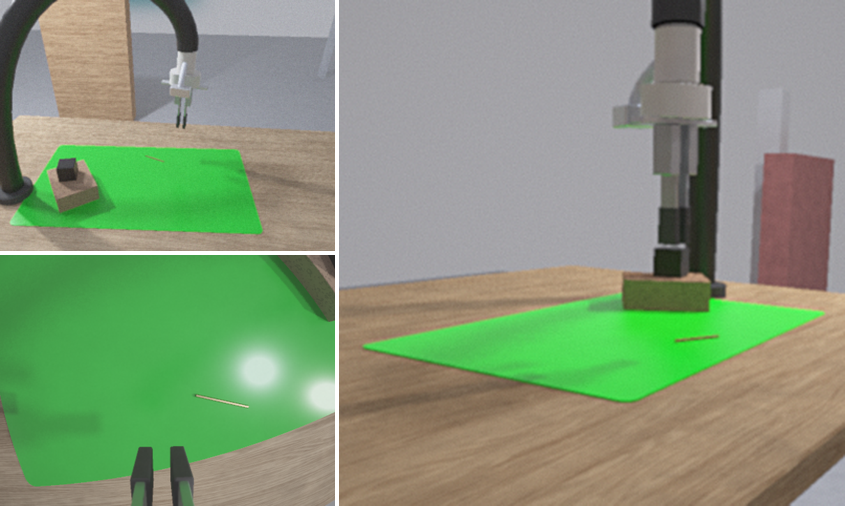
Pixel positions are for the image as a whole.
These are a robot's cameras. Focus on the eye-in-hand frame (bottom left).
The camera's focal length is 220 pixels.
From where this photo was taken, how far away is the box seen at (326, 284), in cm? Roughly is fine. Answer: 21 cm
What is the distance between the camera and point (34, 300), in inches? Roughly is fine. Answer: 8 in
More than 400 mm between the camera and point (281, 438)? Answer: no
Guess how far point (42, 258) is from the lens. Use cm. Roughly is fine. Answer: 21 cm
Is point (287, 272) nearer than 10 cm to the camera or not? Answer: no
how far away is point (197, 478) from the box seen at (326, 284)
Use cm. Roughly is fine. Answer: 29 cm
